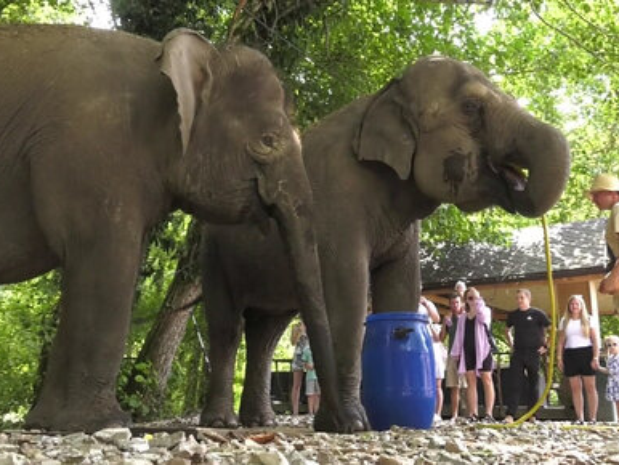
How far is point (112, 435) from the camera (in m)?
3.49
